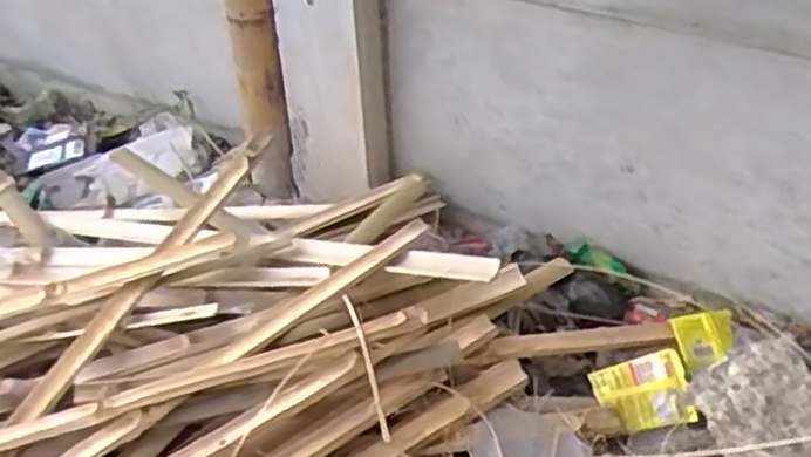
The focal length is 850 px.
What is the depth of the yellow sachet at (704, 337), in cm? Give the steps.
Opposite edges: (673, 335), (732, 316)
True size ≈ 8.7 cm
Apparent size = √((732 − 673)² + (335 − 316)²) = 62 px
Depth = focal length × true size / apparent size = 850 × 8.7 / 62 = 119.3 cm
